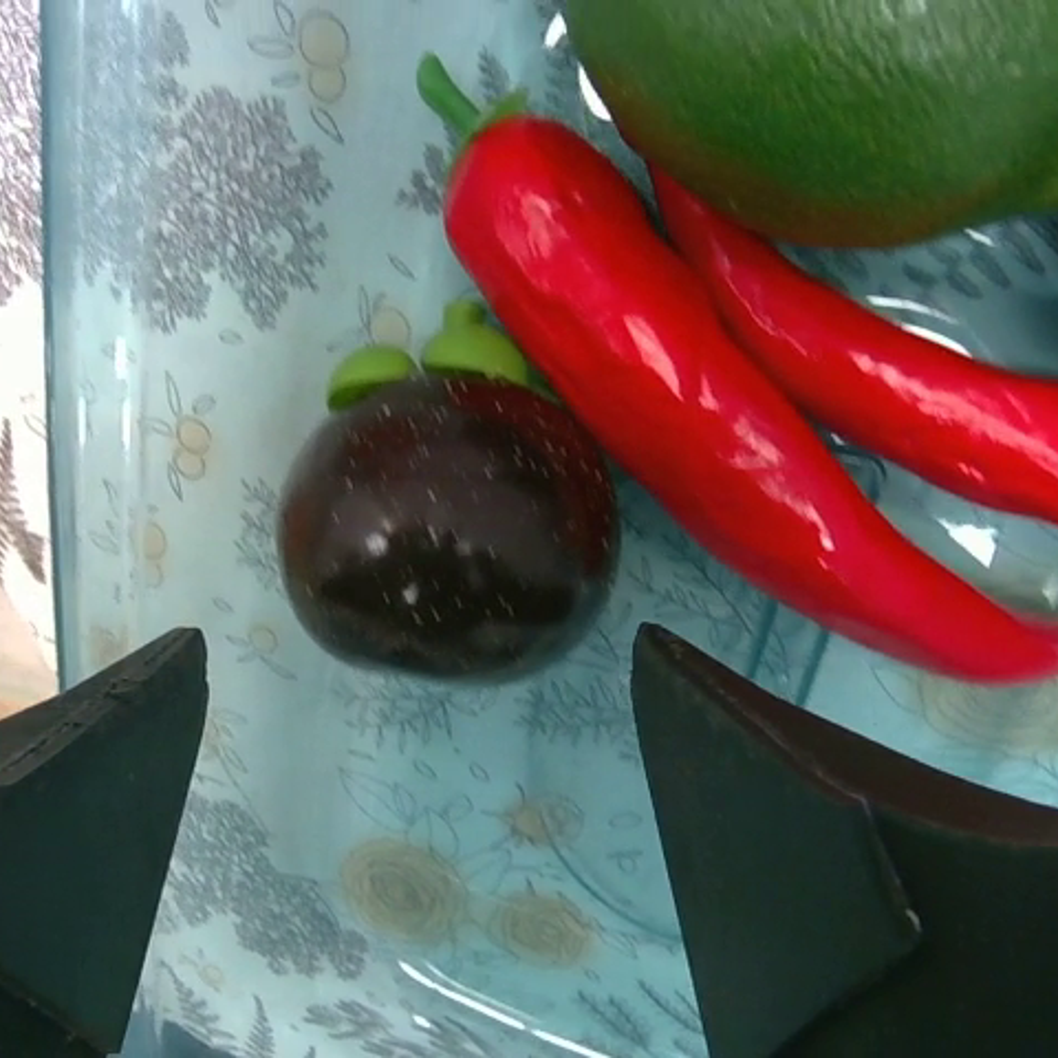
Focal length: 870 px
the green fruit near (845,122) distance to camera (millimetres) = 109
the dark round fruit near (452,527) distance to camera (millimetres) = 142
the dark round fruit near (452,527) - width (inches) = 2.4
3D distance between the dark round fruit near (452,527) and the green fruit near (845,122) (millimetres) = 78
